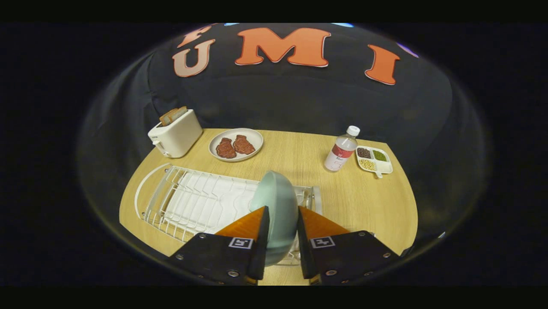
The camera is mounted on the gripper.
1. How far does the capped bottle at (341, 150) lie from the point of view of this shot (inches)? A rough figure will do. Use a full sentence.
Seen from the camera, the capped bottle at (341, 150) lies at a depth of 13 inches.
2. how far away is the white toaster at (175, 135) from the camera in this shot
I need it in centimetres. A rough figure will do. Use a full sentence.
Along the camera's viewing axis, the white toaster at (175, 135) is 37 centimetres out.
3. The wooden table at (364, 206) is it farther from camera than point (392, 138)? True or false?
False
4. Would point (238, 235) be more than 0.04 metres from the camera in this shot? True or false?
True
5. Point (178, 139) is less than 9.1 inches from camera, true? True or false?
False
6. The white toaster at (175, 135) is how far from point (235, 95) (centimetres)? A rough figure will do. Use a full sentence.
A straight line from point (235, 95) to the white toaster at (175, 135) would be 28 centimetres long.
